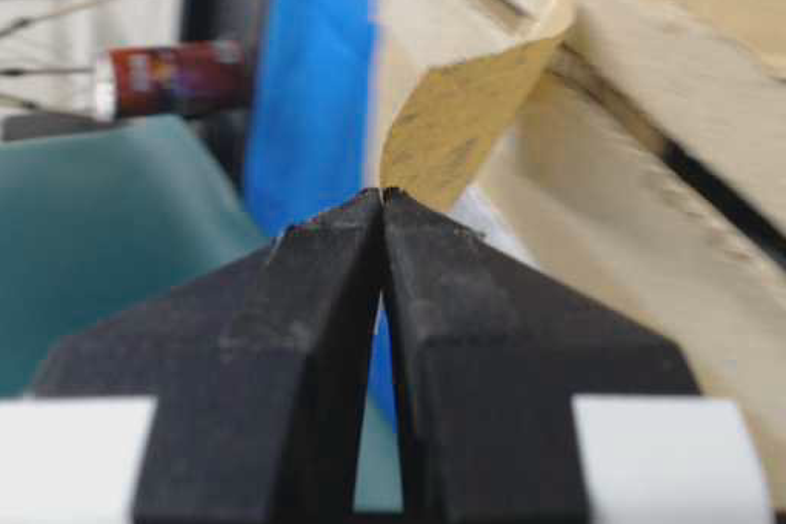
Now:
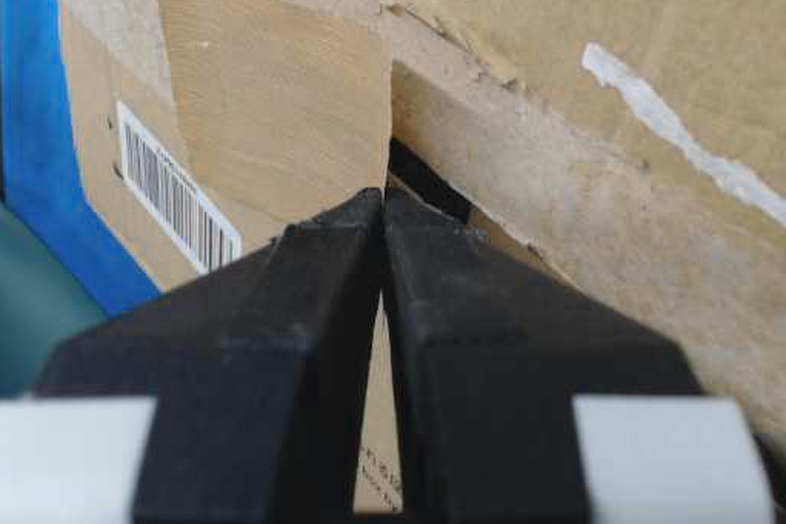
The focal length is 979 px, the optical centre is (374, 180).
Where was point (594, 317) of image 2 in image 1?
on the gripper
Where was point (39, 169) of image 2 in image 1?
[283, 178]
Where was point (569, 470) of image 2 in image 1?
on the gripper
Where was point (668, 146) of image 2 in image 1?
out of view
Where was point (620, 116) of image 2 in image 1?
out of view
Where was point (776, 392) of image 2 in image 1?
out of view
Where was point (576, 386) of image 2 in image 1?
on the gripper
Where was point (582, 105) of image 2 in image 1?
out of view
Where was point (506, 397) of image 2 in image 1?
on the gripper
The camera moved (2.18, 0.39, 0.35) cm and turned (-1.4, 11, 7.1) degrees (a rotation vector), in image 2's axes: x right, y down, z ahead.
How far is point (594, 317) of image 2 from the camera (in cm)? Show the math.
In image 1: it moves with the camera, so can't triangulate
Depth by eye ≈ 8.5 cm
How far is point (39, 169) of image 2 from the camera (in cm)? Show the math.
In image 1: (283, 178)
Lens distortion: small
With the camera's turn undone = (283, 178) rotated by (1.4, -11, -7.1) degrees = (87, 177)
Parallax in x = 87 - 39 = 48 px
Pixels from centre = 87 - 374 = -287 px
Depth = (focal length · move right - pixels from centre · move ahead) / parallax = (979 · 2.18 - (-287) · 0.35) / 48 = (2134.22 - (-100.45)) / 48 = 2234.67 / 48 = 46.6 cm
